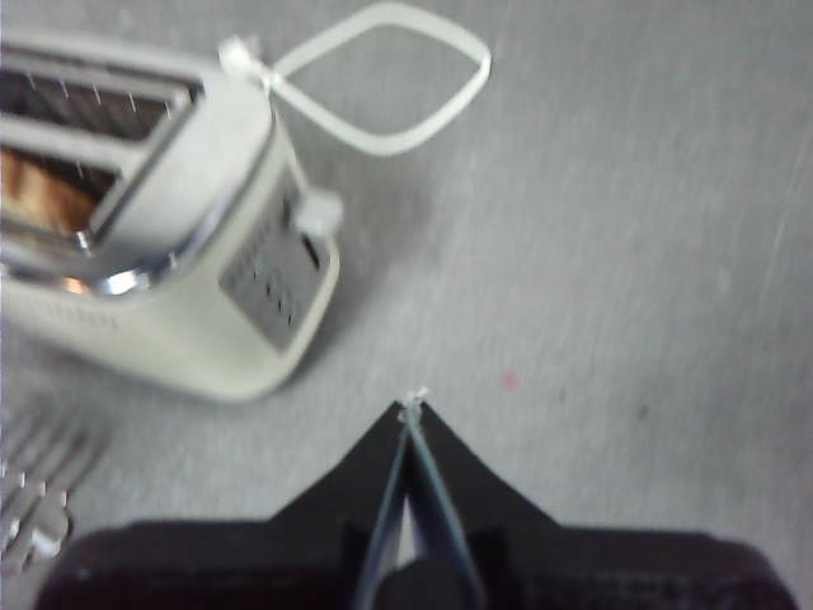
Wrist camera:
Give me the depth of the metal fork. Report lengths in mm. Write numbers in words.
four hundred eleven millimetres
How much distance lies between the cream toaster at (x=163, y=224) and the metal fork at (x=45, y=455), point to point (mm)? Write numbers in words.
two hundred fifty-two millimetres
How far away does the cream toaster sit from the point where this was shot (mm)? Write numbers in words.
two hundred sixty-seven millimetres
